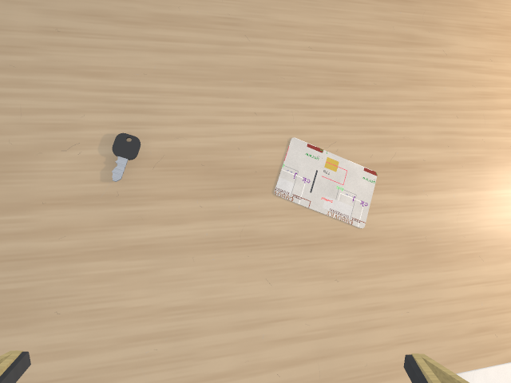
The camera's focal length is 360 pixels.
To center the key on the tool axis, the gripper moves 8.9 centimetres left and 2.4 centimetres up.
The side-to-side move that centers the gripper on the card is 7.0 centimetres right.
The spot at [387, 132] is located 29.4 centimetres from the end effector's fingertips.
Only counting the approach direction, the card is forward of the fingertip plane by 22.3 centimetres.
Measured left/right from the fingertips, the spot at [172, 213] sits 5.3 centimetres left.
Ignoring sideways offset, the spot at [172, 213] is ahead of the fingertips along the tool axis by 18.1 centimetres.
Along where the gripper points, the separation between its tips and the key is 18.8 centimetres.
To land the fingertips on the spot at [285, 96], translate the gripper 3.5 centimetres right, 6.5 centimetres up and 24.7 centimetres forward.
